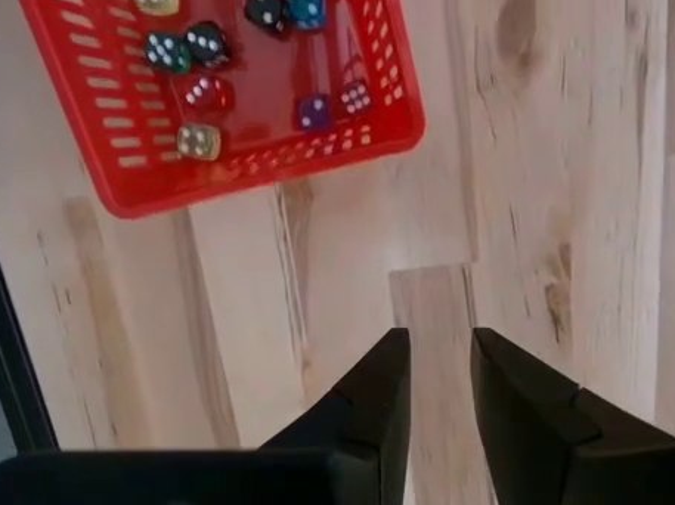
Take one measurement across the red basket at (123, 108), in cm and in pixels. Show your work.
Real size ≈ 11.3 cm
Edges: (65, 110), (405, 35)
Size in the image = √((405 − 65)² + (110 − 35)²) = 348 px
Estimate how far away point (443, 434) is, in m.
0.255
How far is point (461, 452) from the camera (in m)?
0.258
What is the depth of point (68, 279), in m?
0.229
